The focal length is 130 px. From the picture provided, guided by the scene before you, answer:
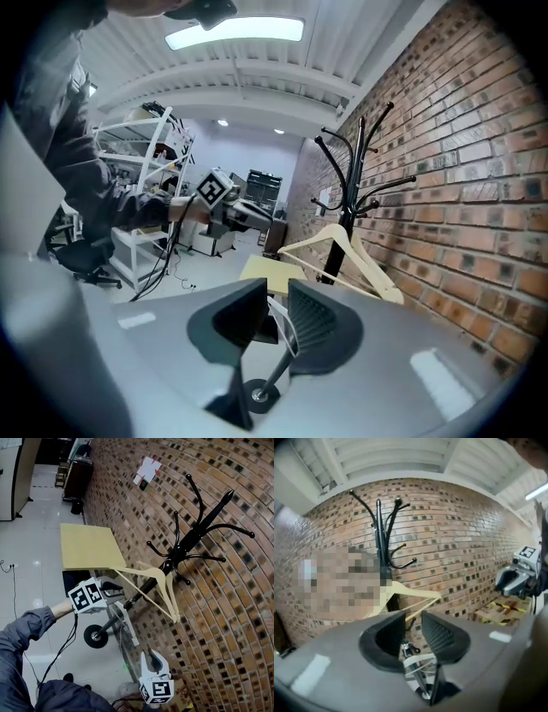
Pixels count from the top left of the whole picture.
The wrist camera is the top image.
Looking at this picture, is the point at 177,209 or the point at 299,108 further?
the point at 299,108

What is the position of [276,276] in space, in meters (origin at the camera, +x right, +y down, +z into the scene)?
(0.015, 0.532, 1.066)

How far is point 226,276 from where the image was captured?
2026mm

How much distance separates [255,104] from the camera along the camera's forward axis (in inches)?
55.25

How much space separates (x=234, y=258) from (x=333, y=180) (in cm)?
264.5

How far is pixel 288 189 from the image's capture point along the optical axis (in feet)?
14.269

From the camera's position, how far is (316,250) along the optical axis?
1192 millimetres

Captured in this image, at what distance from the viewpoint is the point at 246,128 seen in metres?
4.204

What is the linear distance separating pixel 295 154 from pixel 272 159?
866 millimetres

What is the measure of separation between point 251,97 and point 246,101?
3.49 inches

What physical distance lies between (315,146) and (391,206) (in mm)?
2260

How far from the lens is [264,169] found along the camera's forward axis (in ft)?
14.203

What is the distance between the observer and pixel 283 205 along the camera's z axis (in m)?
4.394

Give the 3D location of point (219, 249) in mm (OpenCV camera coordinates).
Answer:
(-1291, 783, 2825)

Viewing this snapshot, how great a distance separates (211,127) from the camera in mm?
4098

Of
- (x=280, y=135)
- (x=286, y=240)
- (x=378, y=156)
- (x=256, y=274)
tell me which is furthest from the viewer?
(x=280, y=135)

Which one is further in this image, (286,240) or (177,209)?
(286,240)
